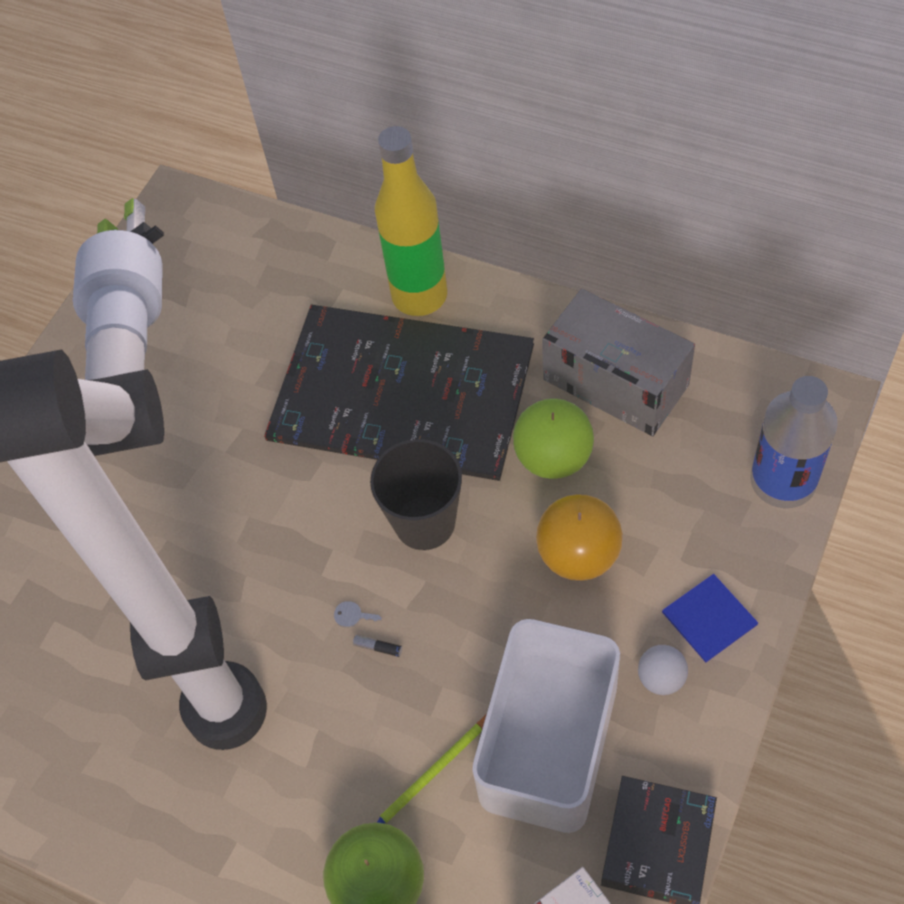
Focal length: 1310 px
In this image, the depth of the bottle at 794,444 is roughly 113 cm.
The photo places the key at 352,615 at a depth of 120 cm.
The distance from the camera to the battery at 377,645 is 117 cm.
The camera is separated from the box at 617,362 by 123 cm.
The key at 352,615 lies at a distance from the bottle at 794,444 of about 42 cm.
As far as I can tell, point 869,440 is 228 cm from the camera.
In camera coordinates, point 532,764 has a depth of 112 cm.
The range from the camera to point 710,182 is 144 cm.
